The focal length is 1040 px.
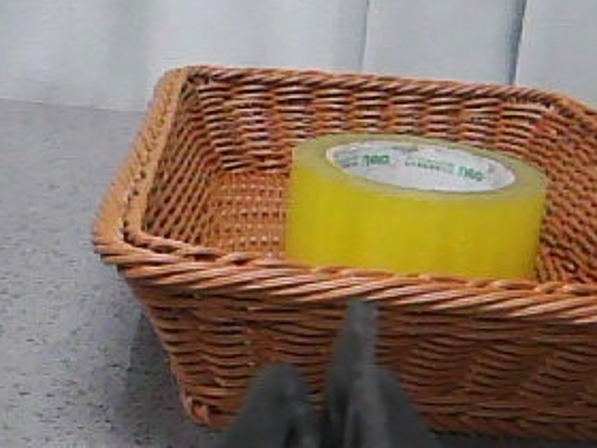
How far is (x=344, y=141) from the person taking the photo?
0.48 meters

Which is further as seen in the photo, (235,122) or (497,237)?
(235,122)

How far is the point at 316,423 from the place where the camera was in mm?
112

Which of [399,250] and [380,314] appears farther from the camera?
[399,250]

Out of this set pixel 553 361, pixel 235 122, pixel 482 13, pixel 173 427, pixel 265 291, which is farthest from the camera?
pixel 482 13

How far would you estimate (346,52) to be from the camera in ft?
2.55

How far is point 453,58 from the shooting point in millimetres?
781

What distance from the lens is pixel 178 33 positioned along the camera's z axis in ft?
2.55

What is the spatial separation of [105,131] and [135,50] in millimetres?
83

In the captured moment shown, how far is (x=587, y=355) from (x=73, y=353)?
188 mm

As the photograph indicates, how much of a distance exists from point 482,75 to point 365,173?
335 millimetres

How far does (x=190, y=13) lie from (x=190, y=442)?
1.611 feet

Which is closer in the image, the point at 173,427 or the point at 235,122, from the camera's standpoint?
the point at 173,427

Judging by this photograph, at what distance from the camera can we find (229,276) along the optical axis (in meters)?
0.30

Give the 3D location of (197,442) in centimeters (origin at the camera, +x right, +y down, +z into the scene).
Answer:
(-3.3, 7.0, 34.0)

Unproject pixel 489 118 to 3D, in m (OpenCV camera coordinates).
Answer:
(0.115, -0.064, 0.624)

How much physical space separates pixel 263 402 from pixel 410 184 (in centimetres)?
38.6

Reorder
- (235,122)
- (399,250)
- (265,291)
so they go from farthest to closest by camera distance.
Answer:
(235,122) > (399,250) > (265,291)

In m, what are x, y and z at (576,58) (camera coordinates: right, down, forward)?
(0.209, -0.124, 0.778)

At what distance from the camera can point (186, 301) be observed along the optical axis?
1.024 feet

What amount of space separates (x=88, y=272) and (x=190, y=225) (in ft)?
0.17

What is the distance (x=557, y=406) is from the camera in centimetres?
34.5

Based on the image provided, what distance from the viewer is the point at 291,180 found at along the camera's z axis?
1.458 ft
